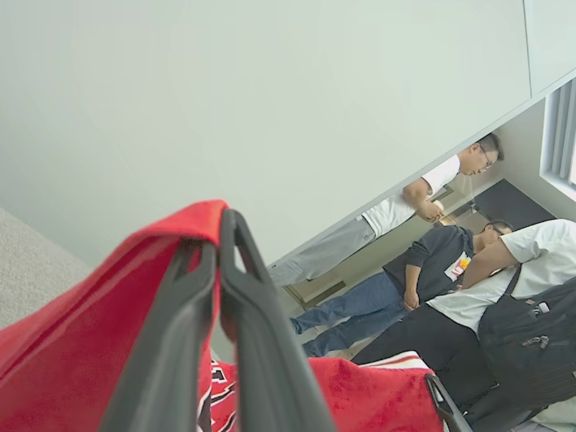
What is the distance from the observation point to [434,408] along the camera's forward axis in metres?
0.33

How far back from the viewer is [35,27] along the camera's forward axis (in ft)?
1.61

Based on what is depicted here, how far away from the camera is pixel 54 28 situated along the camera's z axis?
0.50 m

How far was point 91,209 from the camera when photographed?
2.249ft

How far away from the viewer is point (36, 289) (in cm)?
33.4

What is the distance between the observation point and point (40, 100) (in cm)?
54.8

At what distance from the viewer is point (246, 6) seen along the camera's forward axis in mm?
579

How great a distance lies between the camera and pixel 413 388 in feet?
1.07

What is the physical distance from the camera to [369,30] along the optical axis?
662 mm
